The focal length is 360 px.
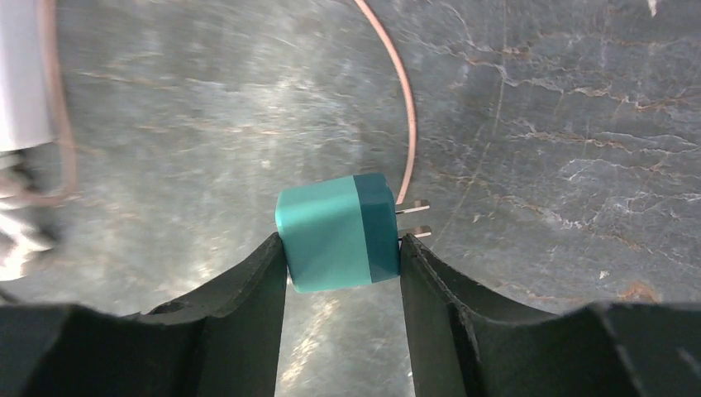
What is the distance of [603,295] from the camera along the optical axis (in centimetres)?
19.1

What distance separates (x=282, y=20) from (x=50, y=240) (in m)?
0.23

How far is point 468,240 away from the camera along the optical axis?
0.639 feet

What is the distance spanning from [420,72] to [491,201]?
74mm

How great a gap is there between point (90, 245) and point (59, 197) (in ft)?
0.13

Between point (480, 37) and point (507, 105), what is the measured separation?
1.29 inches

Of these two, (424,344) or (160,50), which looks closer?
(424,344)

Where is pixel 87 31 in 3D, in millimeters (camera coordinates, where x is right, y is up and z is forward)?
(-142, 92, 193)

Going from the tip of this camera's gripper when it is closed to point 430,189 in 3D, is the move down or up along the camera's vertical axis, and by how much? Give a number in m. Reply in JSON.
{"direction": "up", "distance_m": 0.022}

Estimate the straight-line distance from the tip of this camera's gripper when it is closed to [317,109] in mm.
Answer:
73

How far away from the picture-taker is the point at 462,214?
189 mm

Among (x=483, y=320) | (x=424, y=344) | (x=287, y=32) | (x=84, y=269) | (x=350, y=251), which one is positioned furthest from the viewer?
(x=84, y=269)

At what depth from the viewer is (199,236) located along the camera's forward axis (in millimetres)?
231

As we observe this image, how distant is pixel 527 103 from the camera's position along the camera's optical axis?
0.16 metres

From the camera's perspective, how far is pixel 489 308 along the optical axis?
0.07 metres

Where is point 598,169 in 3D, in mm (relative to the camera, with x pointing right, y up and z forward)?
(118, 14, 167)

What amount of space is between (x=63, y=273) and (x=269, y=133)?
0.21m

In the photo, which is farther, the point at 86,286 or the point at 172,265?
the point at 86,286

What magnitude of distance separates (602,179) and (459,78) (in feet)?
0.28

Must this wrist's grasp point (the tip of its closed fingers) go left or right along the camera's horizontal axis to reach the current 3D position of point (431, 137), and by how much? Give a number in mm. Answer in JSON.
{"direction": "right", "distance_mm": 42}

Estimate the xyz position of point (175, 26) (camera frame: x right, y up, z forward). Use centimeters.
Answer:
(-8.9, 8.9, 18.2)

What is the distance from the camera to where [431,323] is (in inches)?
3.53

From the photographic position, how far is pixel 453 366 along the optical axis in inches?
2.81

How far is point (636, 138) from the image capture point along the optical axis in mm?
159

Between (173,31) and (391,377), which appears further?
(391,377)

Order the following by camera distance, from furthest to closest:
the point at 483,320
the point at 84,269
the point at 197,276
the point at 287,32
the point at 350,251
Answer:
1. the point at 84,269
2. the point at 197,276
3. the point at 287,32
4. the point at 350,251
5. the point at 483,320

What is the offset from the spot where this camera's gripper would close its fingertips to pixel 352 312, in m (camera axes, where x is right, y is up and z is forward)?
(0.004, -0.055, 0.080)
